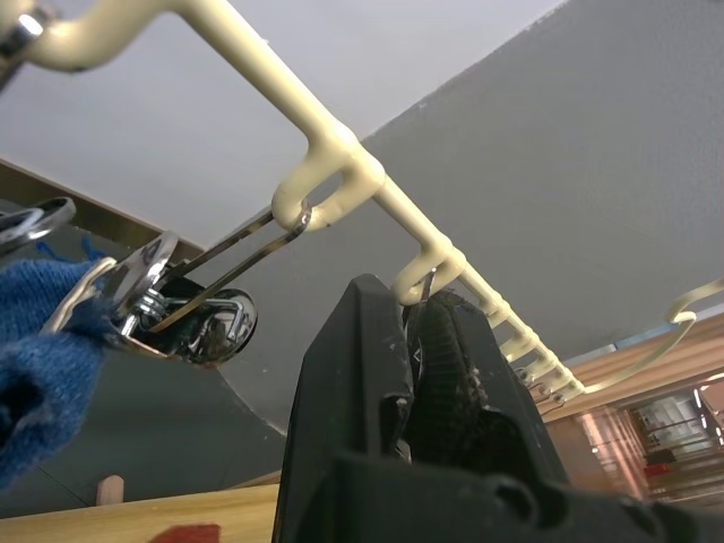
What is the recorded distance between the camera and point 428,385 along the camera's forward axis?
7.3cm

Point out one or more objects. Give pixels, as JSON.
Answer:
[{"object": "small shiny metal clip", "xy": [170, 307]}]

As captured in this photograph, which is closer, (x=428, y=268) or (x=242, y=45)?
(x=242, y=45)

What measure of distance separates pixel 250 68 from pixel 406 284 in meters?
0.053

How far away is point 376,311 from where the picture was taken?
0.260 feet

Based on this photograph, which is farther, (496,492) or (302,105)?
(302,105)

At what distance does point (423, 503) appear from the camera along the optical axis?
4.8 centimetres

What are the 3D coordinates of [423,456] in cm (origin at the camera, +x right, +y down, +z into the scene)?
(0.9, 2.8, 6.9)

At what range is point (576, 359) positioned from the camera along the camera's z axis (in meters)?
0.501

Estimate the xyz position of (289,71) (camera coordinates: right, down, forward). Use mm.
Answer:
(-13, -34, 76)

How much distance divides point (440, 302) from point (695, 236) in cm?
58.3

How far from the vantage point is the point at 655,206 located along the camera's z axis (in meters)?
0.572

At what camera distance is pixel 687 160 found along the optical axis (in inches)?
21.89

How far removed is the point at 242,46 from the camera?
7.0 centimetres

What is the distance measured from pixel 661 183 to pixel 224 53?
64.8 cm

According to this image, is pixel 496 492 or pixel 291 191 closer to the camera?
pixel 496 492

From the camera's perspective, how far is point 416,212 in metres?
0.097
